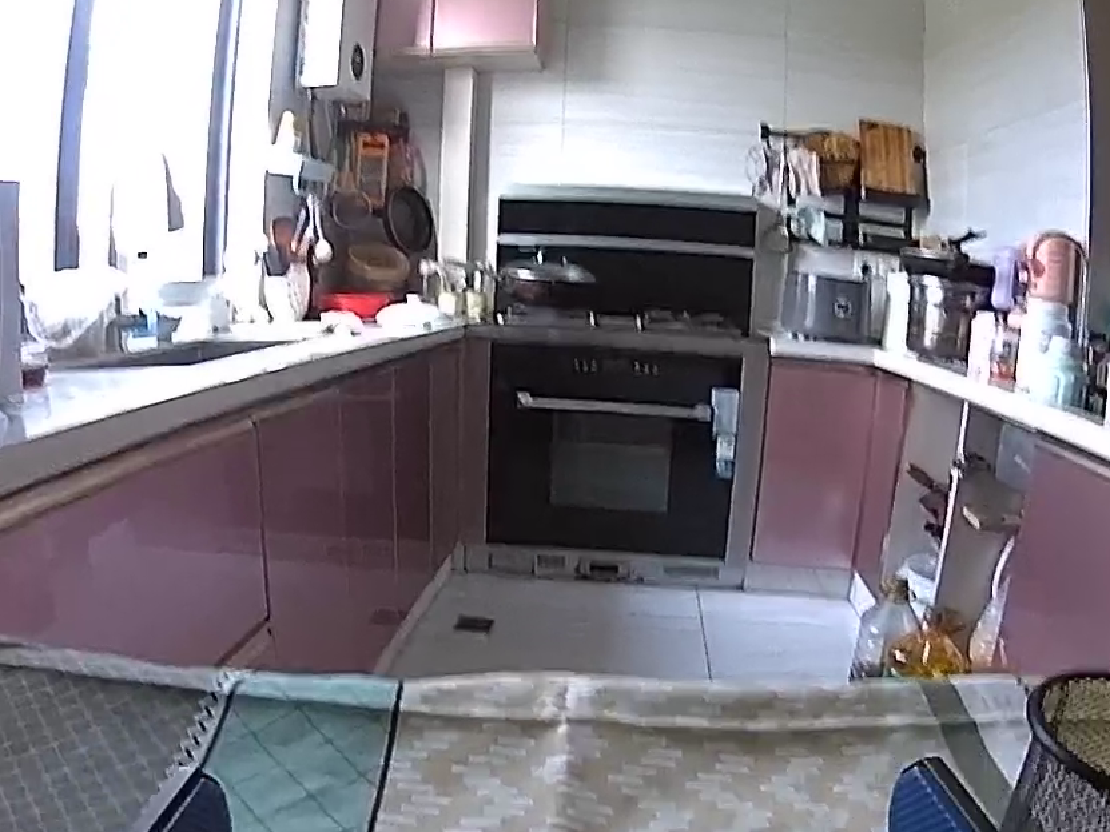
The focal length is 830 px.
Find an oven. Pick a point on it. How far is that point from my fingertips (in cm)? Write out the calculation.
Where the fingertips would meet: at (557, 753), depth ≈ 13.1 cm
Oven: at (615, 462), depth ≈ 248.3 cm
Ahead = object depth - fingertip depth = 248.3 - 13.1 = 235.2 cm
Right of the fingertips ≈ 17.0 cm
Down from the fingertips ≈ -26.4 cm
Total distance = √(ahead² + right² + down²) = √(235.2² + 17.0² + (-26.4)²) = 237.3 cm
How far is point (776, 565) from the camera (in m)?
2.538
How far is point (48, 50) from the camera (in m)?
1.245
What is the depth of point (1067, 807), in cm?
20.5
